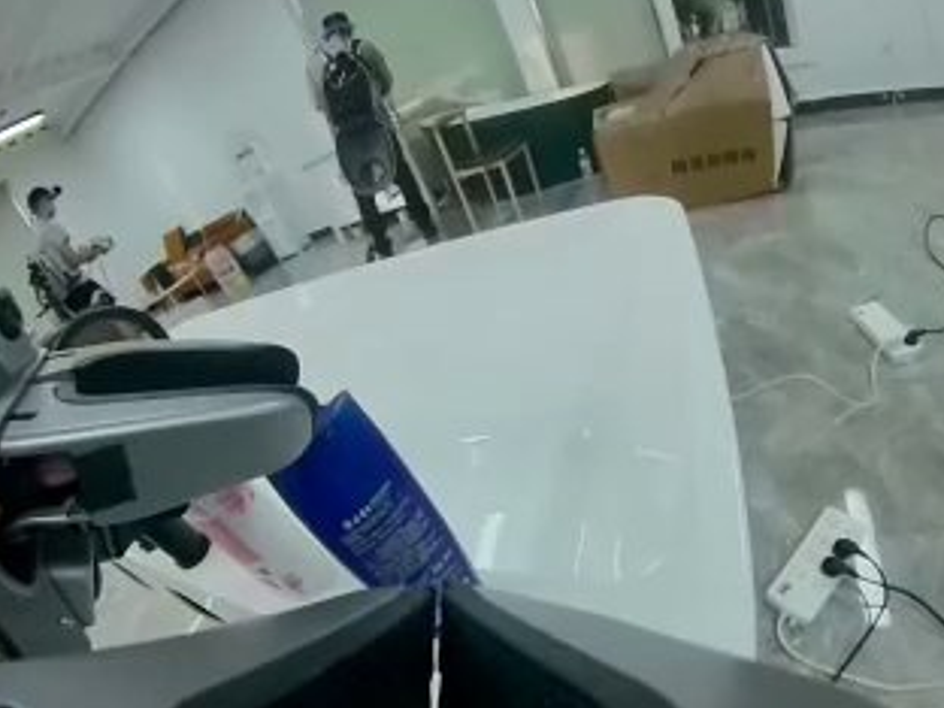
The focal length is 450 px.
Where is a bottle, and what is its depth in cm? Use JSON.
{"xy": [364, 485], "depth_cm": 18.0}
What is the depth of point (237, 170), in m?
3.985
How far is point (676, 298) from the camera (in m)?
0.477
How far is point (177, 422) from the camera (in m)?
0.127
